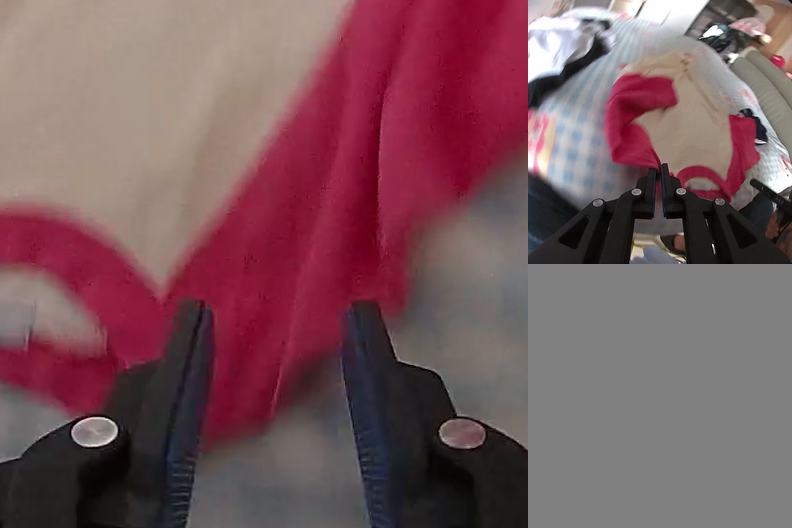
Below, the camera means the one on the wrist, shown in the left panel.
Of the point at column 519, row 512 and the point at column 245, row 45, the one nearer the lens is the point at column 519, row 512.
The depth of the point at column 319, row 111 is 0.202 m.
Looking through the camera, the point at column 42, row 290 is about 0.224 m away.
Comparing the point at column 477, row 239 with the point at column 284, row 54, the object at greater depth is the point at column 284, row 54.
